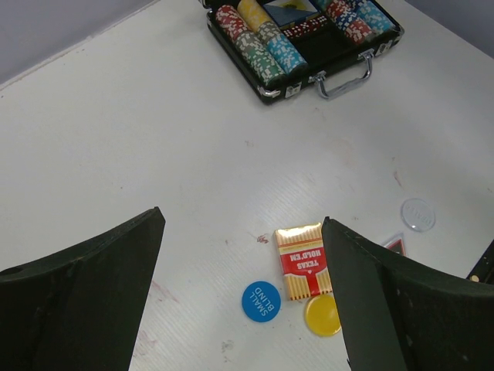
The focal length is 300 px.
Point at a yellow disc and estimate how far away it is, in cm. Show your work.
Location: (321, 312)
Opposite edges: (317, 297), (326, 335)
Span in pixels = sqrt((326 - 317)^2 + (335 - 297)^2) = 39 px
Actual span ≈ 4.7 cm
Depth = focal length * actual span / span in pixels = 300 * 4.7 / 39 = 36.2 cm
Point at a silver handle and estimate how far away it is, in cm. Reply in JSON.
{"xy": [367, 56], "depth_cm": 51.6}
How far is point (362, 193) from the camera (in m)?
0.454
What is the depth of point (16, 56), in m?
0.486
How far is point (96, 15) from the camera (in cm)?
53.3
